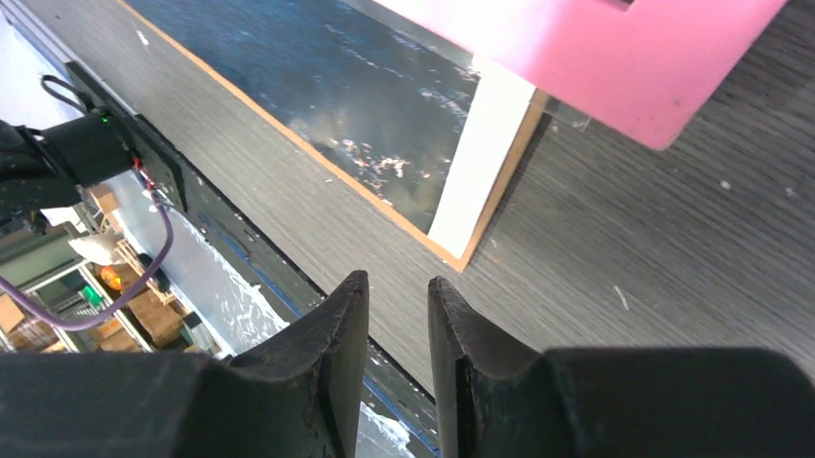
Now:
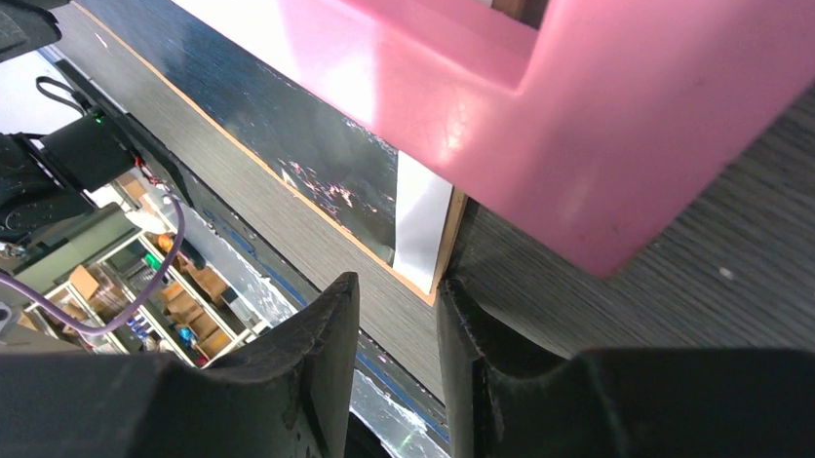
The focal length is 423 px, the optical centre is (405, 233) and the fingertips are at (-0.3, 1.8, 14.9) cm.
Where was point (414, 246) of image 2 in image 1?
[457, 208]
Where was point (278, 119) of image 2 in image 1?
[346, 98]
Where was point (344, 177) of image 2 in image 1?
[402, 147]
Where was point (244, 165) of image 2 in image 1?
[276, 155]
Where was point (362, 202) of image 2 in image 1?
[414, 169]
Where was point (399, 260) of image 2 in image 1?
[435, 227]
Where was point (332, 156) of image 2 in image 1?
[395, 128]
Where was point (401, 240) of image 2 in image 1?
[443, 204]
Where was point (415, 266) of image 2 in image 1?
[451, 230]
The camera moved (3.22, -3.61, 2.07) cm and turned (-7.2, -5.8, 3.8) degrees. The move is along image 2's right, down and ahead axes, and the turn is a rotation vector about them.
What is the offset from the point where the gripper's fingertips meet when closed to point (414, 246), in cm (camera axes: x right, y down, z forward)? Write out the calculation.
Match in image 1: (457, 208)
Lens distortion: small
Corrected for the turn = (457, 208) rotated by (7.2, 5.8, -3.8) degrees = (499, 148)
Shift in y = 148 - 246 = -98 px
Pixels from centre = 148 - 233 = -85 px
Depth = (focal length * move down - pixels from centre * move ahead) / shift = (423 * (-3.61) - (-85) * 2.07) / (-98) = (-1527.03 - (-175.95)) / (-98) = -1351.08 / (-98) = 13.8 cm
Right of the camera = (x - centre x) * depth / focal length = (414 - 405) * 13.8 / 423 = 0.3 cm
Down from the camera = (y - centre y) * depth / focal length = (246 - 233) * 13.8 / 423 = 0.4 cm
From the fingertips = (right, down, depth) - fingertips = (0.3, 0.4, 13.8) - (-0.3, 1.8, 14.9) = (0.6, -1.4, -1.1) cm
If I closed now, would that point be between the fingertips? maybe
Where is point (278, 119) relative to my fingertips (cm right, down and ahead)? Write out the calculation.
Match in image 1: (346, 98)
Lens distortion: small
Corrected for the turn = (346, 98) rotated by (7.2, 5.8, -3.8) degrees = (376, 41)
Shift in x = 376 - 278 = 98 px
Pixels from centre = 376 - 405 = -29 px
Depth = (focal length * move right - pixels from centre * move ahead) / shift = (423 * 3.22 - (-29) * 2.07) / 98 = (1362.06 - (-60.03)) / 98 = 1422.09 / 98 = 14.5 cm
Right of the camera = (x - centre x) * depth / focal length = (278 - 405) * 14.5 / 423 = -4.4 cm
Down from the camera = (y - centre y) * depth / focal length = (119 - 233) * 14.5 / 423 = -3.9 cm
From the fingertips = (right, down, depth) - fingertips = (-4.4, -3.9, 14.5) - (-0.3, 1.8, 14.9) = (-4.1, -5.7, -0.4) cm
If I closed now, would that point be between the fingertips? no
